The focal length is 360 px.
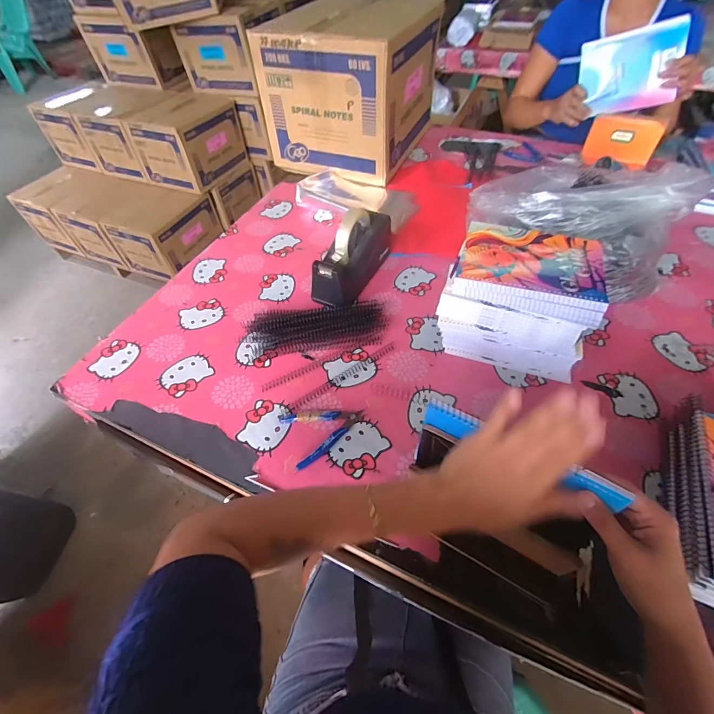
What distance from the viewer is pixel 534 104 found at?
1.179 metres

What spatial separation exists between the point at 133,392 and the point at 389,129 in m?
0.799

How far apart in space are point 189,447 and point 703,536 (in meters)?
0.628

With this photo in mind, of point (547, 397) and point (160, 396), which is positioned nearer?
point (547, 397)

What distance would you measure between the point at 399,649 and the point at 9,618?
146.9 centimetres

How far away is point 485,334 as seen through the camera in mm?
561

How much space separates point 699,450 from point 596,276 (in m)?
0.250

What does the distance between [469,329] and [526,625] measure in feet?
1.233

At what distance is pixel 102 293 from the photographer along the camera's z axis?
2123 mm

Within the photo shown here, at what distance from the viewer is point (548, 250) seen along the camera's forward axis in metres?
0.551

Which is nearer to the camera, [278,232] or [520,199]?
[520,199]

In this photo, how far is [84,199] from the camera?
76.37 inches

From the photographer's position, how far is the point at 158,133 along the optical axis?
173.6 cm

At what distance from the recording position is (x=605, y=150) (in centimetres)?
100.8

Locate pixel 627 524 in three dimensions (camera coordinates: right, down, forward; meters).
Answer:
(0.255, 0.158, 0.342)

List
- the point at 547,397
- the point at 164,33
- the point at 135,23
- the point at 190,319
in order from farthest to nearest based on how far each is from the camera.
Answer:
the point at 164,33, the point at 135,23, the point at 190,319, the point at 547,397

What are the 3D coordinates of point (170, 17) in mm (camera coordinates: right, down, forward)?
(-870, -1583, 1695)

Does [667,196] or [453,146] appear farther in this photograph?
[453,146]

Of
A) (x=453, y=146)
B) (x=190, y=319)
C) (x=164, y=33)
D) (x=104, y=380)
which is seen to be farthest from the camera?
(x=164, y=33)

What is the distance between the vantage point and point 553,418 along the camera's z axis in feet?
1.035

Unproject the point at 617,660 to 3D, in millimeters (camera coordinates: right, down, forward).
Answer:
(271, 316, 379)

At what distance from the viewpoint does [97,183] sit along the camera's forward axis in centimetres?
199.7

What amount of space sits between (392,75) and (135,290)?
1.898 metres
